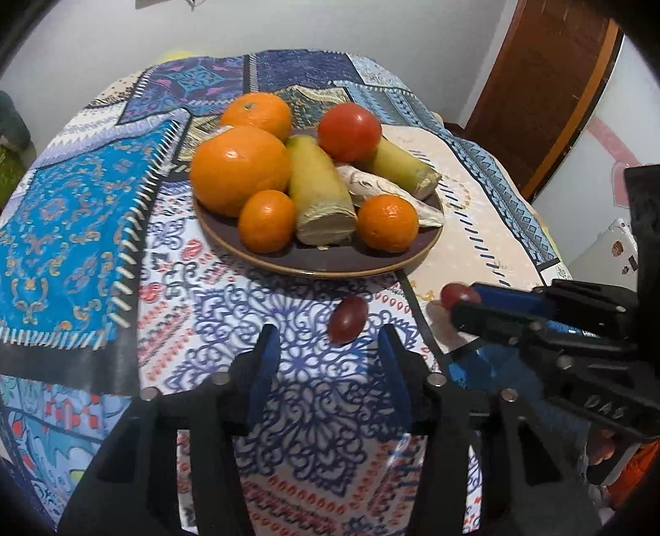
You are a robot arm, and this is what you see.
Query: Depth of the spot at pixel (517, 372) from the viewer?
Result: roughly 13.8cm
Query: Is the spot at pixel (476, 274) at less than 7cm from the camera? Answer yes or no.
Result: no
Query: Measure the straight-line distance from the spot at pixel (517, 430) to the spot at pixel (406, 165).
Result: roughly 18.6cm
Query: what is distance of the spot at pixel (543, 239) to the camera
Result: roughly 23.9cm
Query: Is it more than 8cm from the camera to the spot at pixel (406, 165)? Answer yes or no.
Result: yes
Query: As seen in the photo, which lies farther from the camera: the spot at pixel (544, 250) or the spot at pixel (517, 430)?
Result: the spot at pixel (544, 250)
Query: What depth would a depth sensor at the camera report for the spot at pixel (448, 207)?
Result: roughly 22.5cm
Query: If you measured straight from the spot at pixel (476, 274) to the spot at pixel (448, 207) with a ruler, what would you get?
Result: roughly 7.6cm
